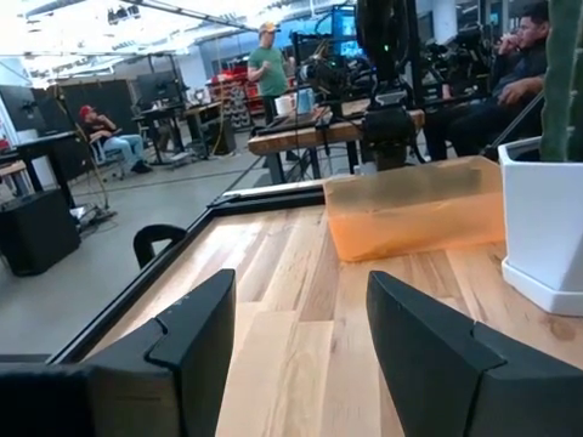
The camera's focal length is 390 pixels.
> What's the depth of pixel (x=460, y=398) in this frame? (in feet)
0.2 feet
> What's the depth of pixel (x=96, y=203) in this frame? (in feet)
16.2 feet
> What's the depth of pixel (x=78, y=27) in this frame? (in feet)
16.7 feet
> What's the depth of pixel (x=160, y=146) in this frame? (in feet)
19.8 feet
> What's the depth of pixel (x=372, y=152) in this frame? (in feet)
2.4 feet
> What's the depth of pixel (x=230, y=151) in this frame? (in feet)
20.0 feet
